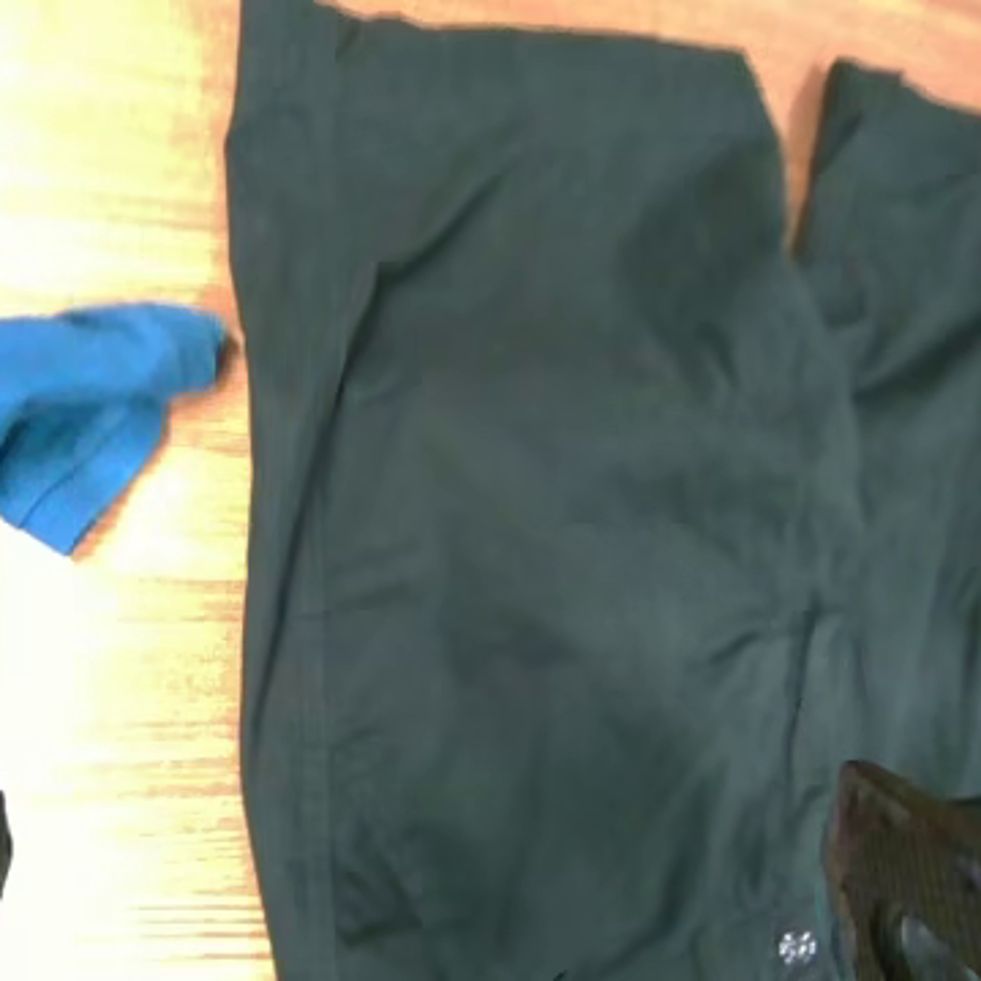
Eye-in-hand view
Query: gripper needs to close in on the button seen at (794, 941) — up or down in the frame?
Result: down
Query: Is the direct distance between the fabric seen at (709, 494) and the gripper's fingertips over 20 cm?
Result: yes
Query: Does the button seen at (794, 941) have to be shifted right or left in the frame to come in line with the gripper?
Result: left
